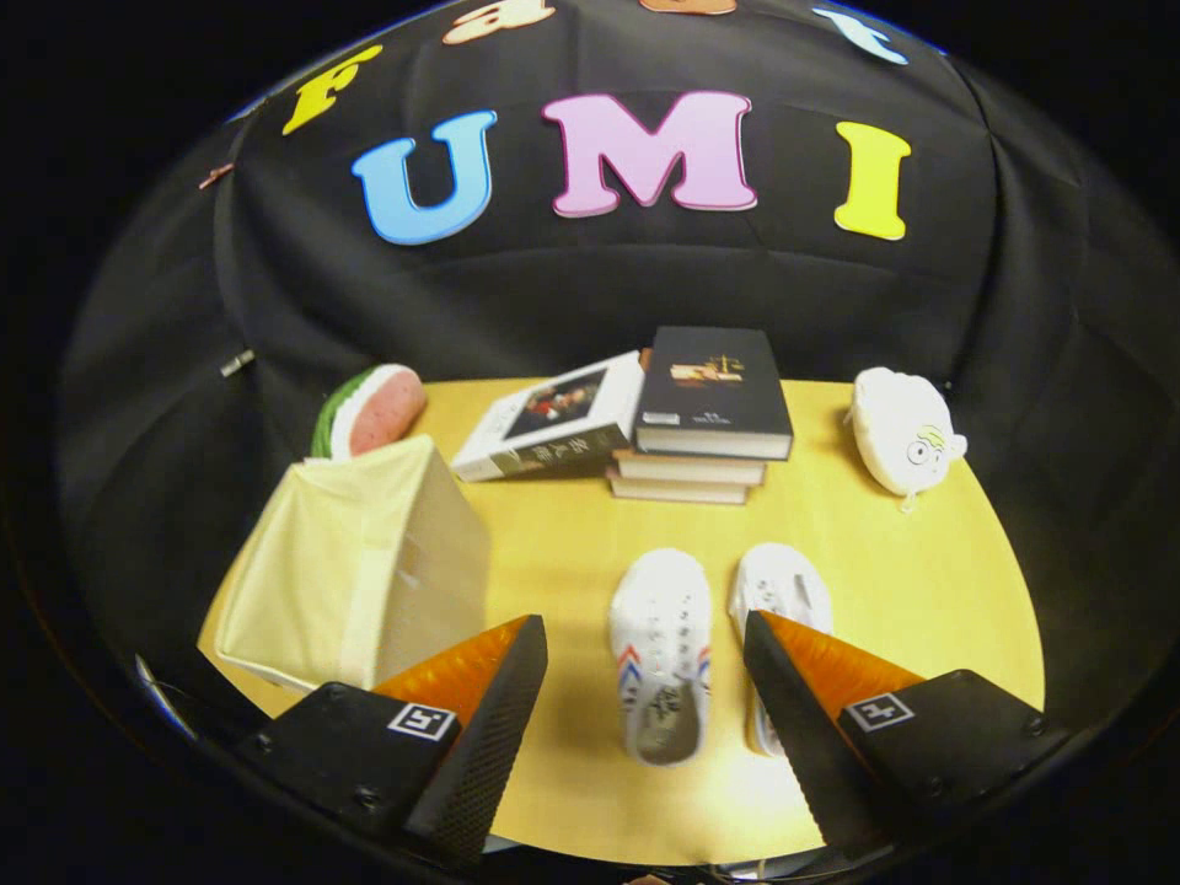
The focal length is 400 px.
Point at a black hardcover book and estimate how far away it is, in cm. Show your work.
Pixel: (712, 387)
Endpoints: (643, 385), (785, 403)
Span in the image = sqrt((785 - 643)^2 + (403 - 385)^2) = 143 px
Physical span: about 16.9 cm
Depth = focal length * physical span / span in the image = 400 * 16.9 / 143 = 47.3 cm
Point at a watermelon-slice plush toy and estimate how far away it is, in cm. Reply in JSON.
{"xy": [370, 412], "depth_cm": 53.3}
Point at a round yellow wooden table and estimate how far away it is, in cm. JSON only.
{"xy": [932, 615], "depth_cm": 32.0}
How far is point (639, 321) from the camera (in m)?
0.780
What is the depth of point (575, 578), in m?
0.413
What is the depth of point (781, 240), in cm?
63.9
